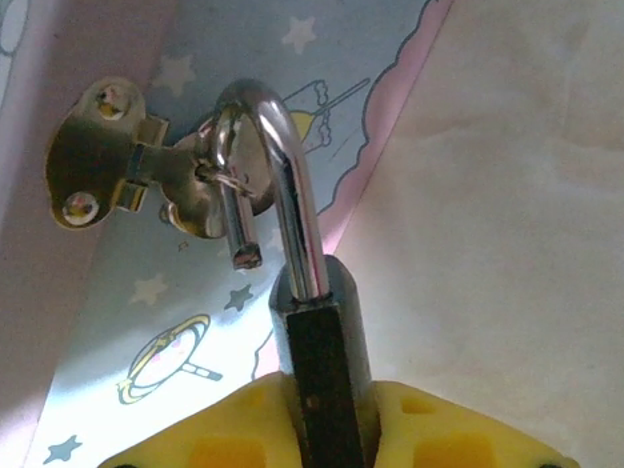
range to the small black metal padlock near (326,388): 77 mm
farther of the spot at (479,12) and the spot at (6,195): The spot at (479,12)
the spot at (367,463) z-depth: 76 mm
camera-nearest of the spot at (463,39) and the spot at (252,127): The spot at (252,127)
